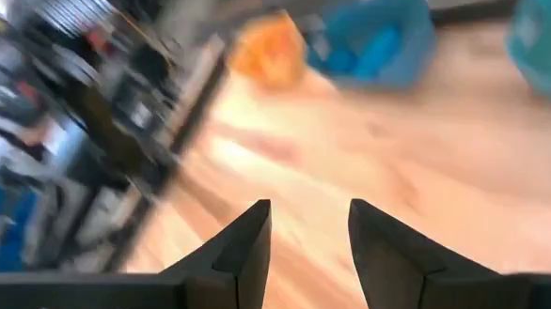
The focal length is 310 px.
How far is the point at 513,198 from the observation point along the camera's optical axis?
241mm

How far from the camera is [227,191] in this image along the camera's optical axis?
541mm

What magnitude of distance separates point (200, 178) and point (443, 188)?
1.536 ft

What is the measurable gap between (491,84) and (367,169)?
14.9 centimetres

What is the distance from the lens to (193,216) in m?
0.59

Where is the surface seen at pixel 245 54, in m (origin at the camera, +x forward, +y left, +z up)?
(0.638, 0.061, 0.207)

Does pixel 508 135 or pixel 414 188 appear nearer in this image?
pixel 508 135

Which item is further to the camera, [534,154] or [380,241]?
[534,154]

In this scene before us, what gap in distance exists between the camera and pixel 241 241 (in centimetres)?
7.3

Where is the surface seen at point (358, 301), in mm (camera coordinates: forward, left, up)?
(292, -81, -144)

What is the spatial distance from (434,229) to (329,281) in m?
0.12

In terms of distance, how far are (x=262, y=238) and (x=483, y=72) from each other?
1.078ft

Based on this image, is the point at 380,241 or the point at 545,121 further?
the point at 545,121

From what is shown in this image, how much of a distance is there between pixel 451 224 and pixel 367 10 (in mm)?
294

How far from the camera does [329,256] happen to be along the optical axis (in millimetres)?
337

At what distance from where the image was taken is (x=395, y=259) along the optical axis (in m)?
0.07

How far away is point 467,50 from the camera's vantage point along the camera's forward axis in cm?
33.0

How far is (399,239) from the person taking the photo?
0.07m

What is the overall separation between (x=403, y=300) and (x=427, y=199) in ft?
0.83

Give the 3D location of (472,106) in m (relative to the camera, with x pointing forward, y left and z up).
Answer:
(0.299, -0.196, 0.048)

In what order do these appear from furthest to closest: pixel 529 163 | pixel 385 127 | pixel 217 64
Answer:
1. pixel 217 64
2. pixel 385 127
3. pixel 529 163

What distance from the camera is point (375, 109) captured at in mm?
386

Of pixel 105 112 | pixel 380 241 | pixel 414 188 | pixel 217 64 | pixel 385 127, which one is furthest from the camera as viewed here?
pixel 217 64
